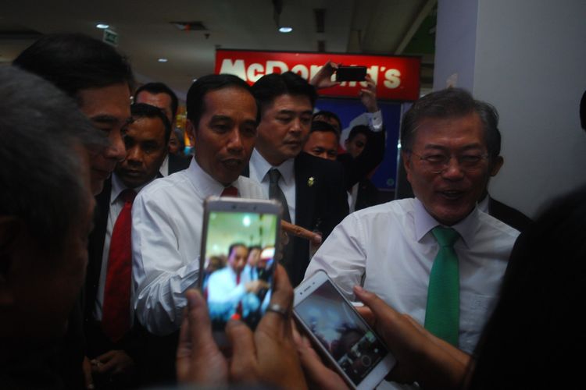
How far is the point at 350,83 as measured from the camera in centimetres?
442

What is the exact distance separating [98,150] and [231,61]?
355 centimetres

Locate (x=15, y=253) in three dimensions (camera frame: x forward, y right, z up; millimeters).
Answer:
(651, -386, -81)

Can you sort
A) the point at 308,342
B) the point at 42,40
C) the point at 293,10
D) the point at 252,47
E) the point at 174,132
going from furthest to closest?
the point at 252,47 > the point at 293,10 > the point at 174,132 > the point at 42,40 > the point at 308,342

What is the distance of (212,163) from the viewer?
1740mm

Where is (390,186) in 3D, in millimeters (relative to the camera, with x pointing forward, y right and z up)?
(4570, 948, 80)

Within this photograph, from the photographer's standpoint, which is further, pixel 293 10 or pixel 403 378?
pixel 293 10

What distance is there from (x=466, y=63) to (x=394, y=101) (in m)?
2.05

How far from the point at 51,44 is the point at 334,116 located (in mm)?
2670

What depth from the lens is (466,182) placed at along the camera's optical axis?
150cm

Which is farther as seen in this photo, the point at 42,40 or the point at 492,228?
the point at 492,228

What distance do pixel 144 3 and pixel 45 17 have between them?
6.44ft

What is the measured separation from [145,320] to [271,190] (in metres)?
1.01

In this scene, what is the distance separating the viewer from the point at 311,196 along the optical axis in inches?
87.0

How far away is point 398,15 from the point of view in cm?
634

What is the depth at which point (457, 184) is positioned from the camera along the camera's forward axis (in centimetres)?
150

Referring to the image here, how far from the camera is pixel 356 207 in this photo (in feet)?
11.7

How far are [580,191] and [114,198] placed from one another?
5.58ft

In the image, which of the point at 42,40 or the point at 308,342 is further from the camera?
the point at 42,40

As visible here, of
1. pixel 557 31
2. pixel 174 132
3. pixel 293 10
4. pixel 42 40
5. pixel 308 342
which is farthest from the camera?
pixel 293 10

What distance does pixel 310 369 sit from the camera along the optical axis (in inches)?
37.9

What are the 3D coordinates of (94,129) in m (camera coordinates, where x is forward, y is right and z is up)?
(0.88, -0.37, 0.12)

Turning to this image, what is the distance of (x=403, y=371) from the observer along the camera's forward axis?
108cm
